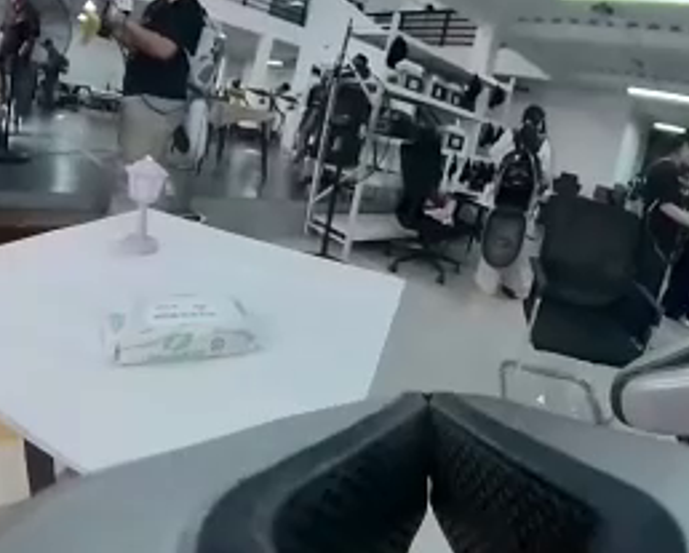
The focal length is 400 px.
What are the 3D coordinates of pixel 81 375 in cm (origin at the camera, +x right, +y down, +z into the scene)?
(-31.4, 12.6, 46.1)

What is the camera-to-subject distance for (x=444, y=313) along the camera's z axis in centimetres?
268.8

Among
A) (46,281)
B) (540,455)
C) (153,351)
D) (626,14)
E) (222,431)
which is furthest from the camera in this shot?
(626,14)

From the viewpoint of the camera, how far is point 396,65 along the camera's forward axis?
2904mm

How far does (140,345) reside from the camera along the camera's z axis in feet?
1.660

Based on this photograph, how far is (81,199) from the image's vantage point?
263.5 centimetres

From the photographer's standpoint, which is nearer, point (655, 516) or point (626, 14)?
point (655, 516)

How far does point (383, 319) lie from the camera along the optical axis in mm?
751

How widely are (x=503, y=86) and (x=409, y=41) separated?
1466mm

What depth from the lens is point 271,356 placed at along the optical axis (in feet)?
1.920

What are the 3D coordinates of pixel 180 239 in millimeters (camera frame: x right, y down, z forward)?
(-383, -78, 931)

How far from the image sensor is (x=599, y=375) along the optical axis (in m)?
2.045

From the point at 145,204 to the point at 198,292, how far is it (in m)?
0.231

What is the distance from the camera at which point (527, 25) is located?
3891 mm

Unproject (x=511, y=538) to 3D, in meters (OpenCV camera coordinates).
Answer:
(0.033, 0.058, 0.078)

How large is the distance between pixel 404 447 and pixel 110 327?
0.537m

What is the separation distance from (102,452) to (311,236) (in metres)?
3.162

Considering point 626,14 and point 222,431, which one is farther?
point 626,14

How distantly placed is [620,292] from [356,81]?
2.603 m

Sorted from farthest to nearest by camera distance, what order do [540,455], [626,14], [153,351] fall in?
[626,14]
[153,351]
[540,455]

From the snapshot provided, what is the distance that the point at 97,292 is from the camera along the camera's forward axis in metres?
0.636

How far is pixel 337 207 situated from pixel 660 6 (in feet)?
12.077

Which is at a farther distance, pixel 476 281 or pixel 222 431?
pixel 476 281
